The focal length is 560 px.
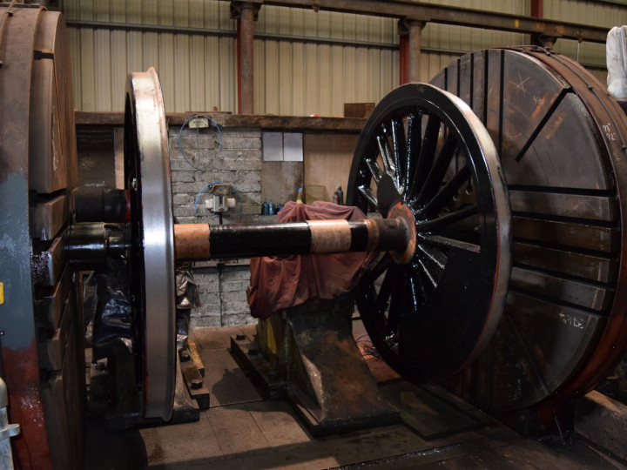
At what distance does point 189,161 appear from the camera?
5.18 metres

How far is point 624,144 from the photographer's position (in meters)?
2.19

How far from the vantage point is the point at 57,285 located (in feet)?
5.79

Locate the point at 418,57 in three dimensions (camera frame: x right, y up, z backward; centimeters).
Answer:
(136, 229, -724)

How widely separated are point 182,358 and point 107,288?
0.90 m

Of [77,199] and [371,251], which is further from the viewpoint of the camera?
[371,251]

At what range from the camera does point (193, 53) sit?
23.0 ft

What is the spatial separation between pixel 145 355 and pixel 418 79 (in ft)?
20.9

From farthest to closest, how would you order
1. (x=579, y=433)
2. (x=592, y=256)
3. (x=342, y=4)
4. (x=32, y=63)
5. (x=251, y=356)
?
(x=342, y=4) → (x=251, y=356) → (x=579, y=433) → (x=592, y=256) → (x=32, y=63)

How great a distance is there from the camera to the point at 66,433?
1.73m

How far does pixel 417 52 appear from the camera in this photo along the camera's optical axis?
7203 mm

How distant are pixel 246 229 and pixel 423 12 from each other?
18.3ft

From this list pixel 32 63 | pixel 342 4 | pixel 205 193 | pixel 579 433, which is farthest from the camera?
pixel 342 4

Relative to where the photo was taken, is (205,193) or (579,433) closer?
(579,433)

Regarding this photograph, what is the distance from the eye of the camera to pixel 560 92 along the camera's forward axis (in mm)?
2311

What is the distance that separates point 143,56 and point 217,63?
2.95 feet

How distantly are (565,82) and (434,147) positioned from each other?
2.06 feet

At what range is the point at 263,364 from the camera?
140 inches

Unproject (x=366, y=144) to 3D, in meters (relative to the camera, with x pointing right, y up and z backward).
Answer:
(0.30, 0.52, -3.22)

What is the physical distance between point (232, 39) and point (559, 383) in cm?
604

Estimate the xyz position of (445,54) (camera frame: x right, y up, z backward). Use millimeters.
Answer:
(1957, 2681, -8297)

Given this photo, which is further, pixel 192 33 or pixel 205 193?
pixel 192 33

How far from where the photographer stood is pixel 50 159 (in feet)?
5.60
